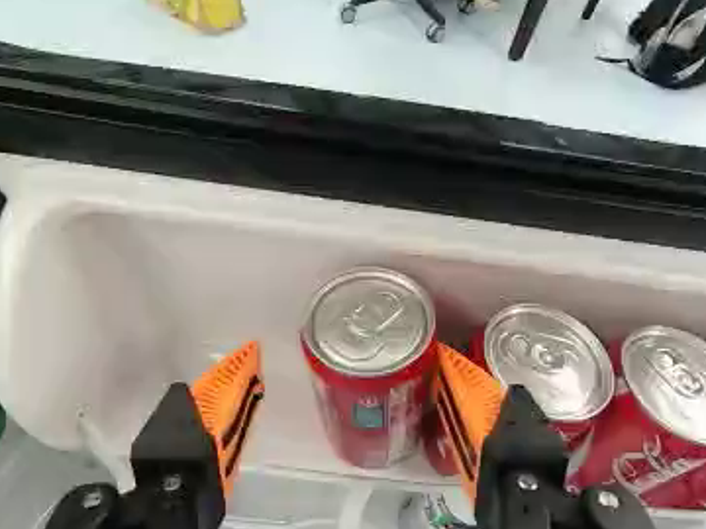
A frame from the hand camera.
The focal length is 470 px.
[INFO] the red can at (373, 383) camera distance (inches): 6.9
[INFO] more distant of the spot at (126, 44) / the spot at (687, 398): spot at (126, 44)
[INFO] straight-line distance the red can at (373, 383) to the spot at (252, 361) (inches): 1.9
